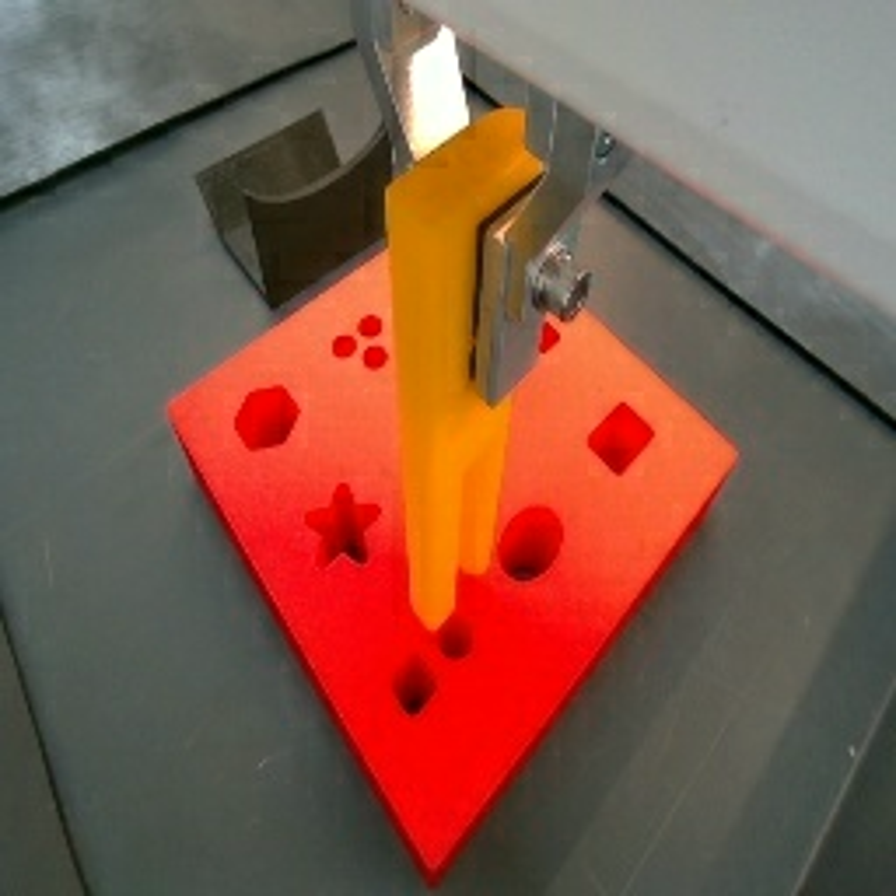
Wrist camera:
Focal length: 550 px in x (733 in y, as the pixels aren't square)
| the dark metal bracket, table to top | 6.8 cm. |
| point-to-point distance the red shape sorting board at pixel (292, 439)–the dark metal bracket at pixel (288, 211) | 15.0 cm. |
